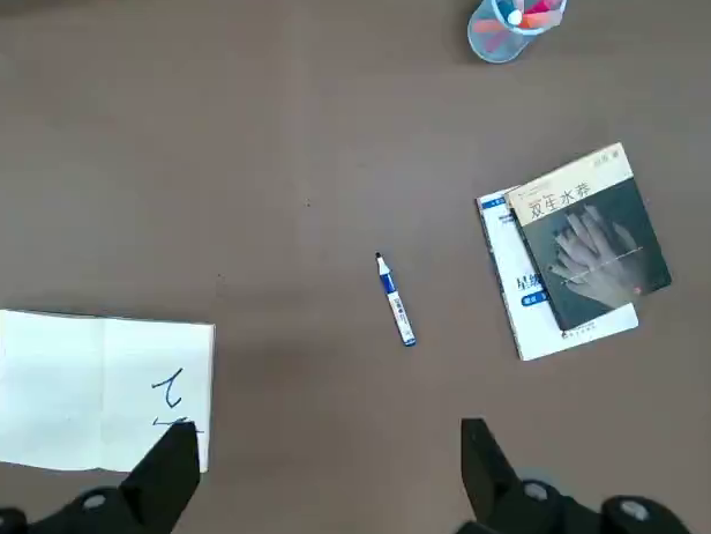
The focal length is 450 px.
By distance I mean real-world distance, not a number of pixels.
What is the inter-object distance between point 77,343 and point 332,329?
0.347 metres

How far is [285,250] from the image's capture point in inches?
24.24

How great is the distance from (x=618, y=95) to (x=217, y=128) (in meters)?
0.556

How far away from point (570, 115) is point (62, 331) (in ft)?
2.489

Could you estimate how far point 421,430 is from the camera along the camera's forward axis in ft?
2.090

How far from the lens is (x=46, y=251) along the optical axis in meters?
0.606

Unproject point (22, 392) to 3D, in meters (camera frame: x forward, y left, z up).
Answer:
(0.607, 0.454, -0.171)

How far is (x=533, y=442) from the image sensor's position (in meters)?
0.643

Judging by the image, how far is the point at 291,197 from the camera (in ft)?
2.006

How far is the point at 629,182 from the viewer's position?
0.592 metres

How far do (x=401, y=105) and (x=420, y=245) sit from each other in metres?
0.193

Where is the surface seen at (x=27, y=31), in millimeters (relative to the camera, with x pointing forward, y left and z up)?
(588, 433, 310)

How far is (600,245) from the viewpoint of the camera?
0.602 meters

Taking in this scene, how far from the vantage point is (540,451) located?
0.644 m

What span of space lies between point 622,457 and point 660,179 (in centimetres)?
40.5

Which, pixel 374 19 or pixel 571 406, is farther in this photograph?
pixel 571 406

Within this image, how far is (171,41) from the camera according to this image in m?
0.594

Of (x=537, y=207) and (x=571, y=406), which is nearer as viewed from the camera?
(x=537, y=207)

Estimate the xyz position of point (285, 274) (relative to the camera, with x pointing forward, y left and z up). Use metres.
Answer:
(0.618, 0.096, -0.010)

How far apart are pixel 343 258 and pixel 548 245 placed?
0.917 ft

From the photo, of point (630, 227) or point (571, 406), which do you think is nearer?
point (630, 227)
